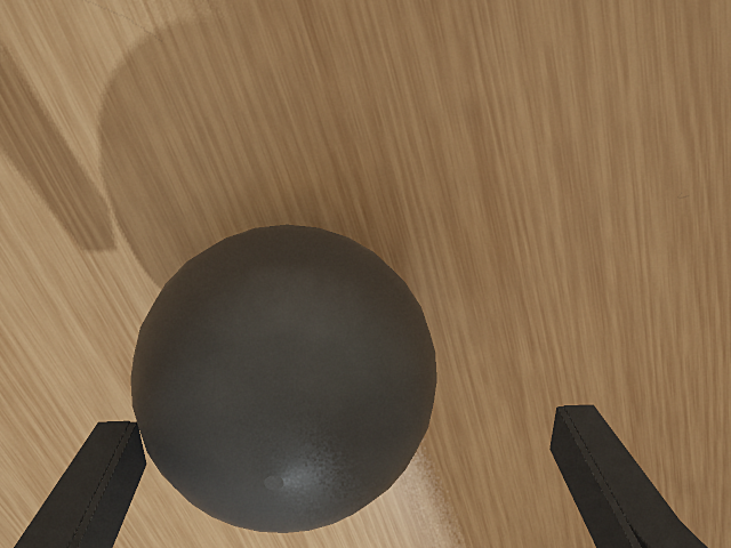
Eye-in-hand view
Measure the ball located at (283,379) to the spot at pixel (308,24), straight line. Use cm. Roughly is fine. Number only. 7
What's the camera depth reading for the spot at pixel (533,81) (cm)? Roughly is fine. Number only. 12
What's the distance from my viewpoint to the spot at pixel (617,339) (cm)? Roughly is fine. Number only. 15
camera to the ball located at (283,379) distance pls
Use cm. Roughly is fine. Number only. 8
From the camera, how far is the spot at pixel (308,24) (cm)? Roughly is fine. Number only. 11
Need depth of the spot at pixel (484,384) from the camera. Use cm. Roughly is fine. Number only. 15
